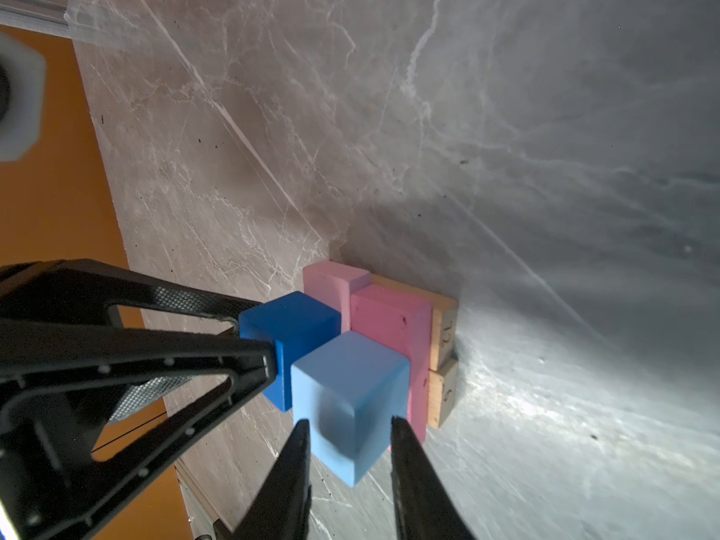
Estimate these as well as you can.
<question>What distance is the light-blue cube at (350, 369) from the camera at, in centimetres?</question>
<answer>About 10 cm.</answer>
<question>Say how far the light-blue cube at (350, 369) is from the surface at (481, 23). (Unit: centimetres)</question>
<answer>About 11 cm.</answer>
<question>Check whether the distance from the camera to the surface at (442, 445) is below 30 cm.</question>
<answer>Yes.</answer>
